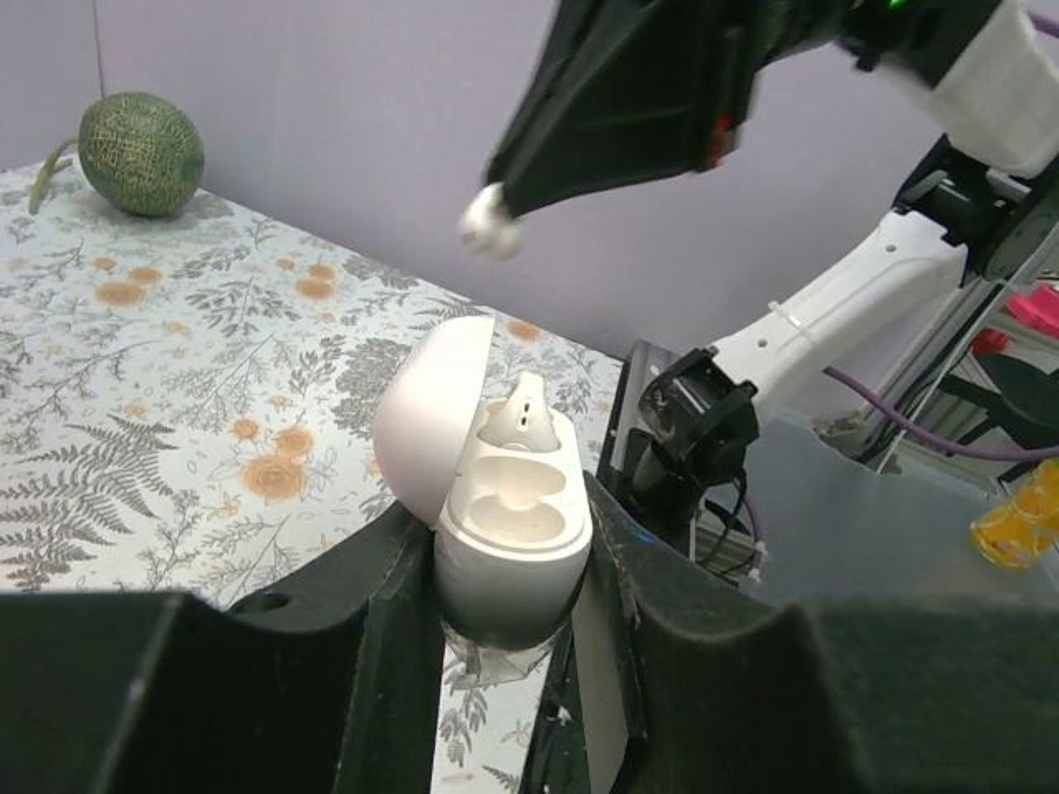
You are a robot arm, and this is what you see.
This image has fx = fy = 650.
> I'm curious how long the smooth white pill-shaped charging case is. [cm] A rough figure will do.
6 centimetres
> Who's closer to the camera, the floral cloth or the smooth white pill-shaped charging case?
the smooth white pill-shaped charging case
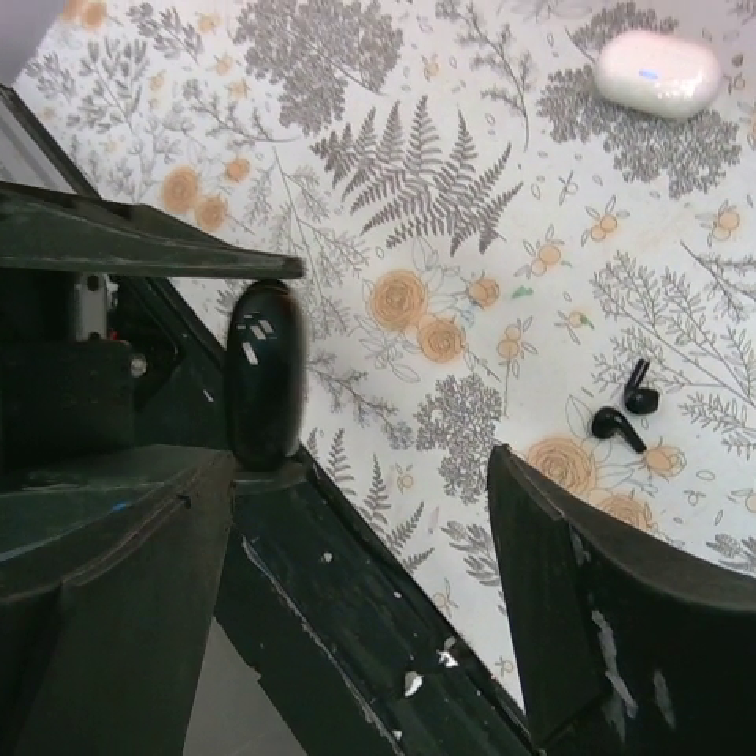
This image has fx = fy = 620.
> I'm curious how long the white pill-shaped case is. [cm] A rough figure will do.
7 centimetres
